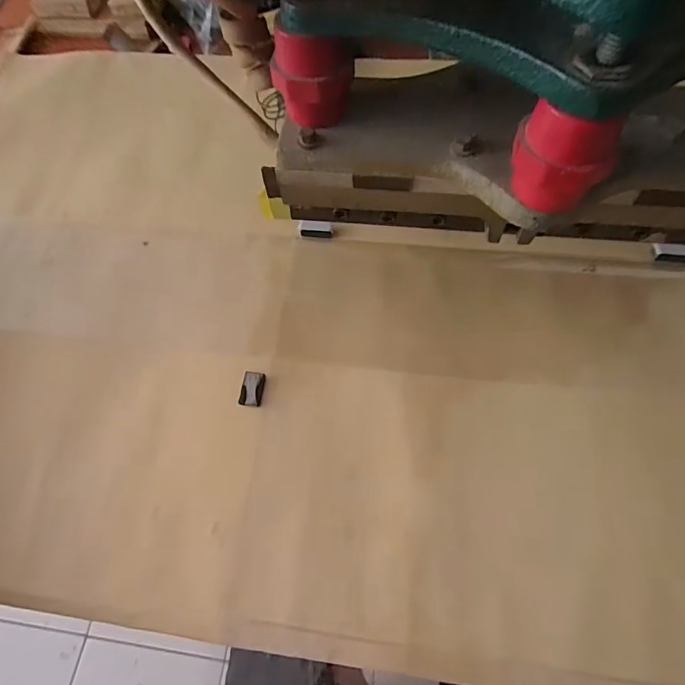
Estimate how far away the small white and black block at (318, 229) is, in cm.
34.1
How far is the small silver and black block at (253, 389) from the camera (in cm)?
28.8
